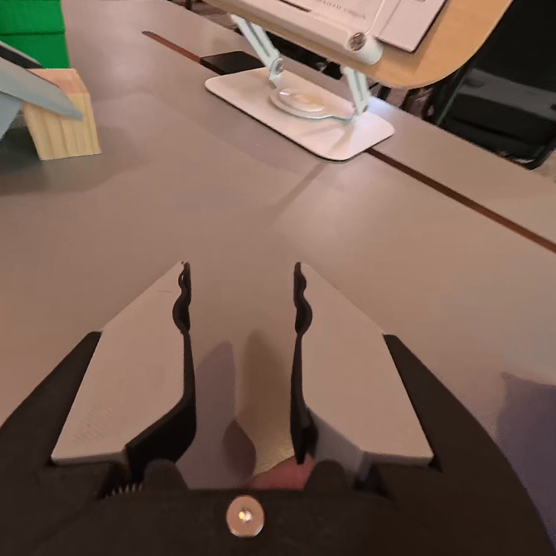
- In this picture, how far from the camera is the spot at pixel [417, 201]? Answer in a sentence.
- I'd estimate 36.1 cm.
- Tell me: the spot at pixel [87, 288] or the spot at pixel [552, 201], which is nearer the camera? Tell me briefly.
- The spot at pixel [87, 288], by the look of it.
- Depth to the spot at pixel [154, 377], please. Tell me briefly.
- Roughly 7.4 cm.
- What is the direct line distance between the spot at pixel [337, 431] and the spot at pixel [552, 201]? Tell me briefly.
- 49.4 cm or so.
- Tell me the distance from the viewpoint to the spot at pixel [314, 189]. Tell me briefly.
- 33.1 cm or so.
